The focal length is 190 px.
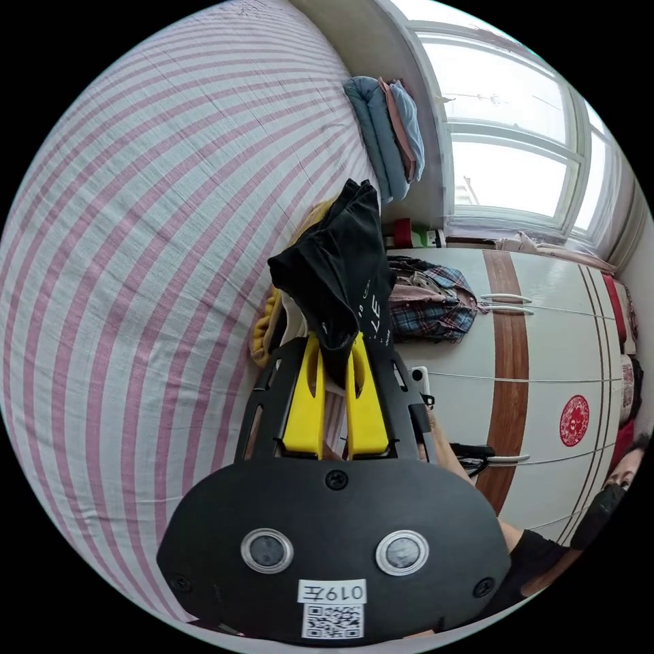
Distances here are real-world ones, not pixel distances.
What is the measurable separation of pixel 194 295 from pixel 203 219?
8.4 cm

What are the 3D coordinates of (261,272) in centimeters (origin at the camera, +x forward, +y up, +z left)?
(24.5, 8.0, 9.2)

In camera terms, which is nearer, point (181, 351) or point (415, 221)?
point (181, 351)

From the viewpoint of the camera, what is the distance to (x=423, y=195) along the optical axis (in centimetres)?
114.6

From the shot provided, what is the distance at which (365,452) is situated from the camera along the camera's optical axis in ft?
0.20

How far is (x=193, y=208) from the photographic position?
0.479 feet

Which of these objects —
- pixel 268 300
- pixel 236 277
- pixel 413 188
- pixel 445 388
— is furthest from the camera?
pixel 413 188

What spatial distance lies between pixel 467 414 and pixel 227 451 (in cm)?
116.8

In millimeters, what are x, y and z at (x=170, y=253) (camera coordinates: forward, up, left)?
(137, 75, 152)

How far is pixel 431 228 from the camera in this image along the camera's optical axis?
1442 mm

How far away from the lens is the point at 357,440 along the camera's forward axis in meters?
0.06

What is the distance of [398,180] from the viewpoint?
2.374 feet

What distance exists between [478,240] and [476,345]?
44.38 inches

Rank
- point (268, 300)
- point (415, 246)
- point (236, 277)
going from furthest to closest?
point (415, 246) > point (268, 300) > point (236, 277)

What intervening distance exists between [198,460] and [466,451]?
1.18 metres

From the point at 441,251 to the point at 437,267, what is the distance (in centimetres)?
36.5

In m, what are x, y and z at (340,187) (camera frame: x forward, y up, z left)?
(0.406, 0.365, -0.028)

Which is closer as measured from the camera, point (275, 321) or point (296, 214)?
point (275, 321)

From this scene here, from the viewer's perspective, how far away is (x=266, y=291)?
0.836ft

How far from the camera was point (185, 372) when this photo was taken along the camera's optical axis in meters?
0.16

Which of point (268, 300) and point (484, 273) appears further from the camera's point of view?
point (484, 273)

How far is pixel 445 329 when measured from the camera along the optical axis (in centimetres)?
95.9

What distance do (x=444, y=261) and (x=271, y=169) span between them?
143.7cm
